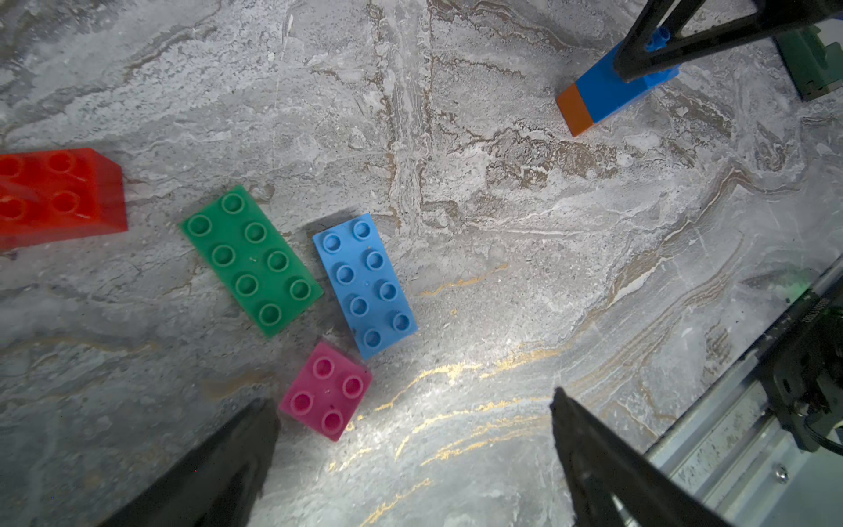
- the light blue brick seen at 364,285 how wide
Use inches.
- ~1.2 inches
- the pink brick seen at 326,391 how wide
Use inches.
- ~1.2 inches
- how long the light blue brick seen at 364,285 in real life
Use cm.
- ~6.4 centimetres
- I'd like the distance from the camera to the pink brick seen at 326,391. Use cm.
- ~13.9 centimetres
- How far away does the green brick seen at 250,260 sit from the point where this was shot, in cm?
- ~13.7 centimetres
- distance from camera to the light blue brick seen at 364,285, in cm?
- ~15.1 centimetres
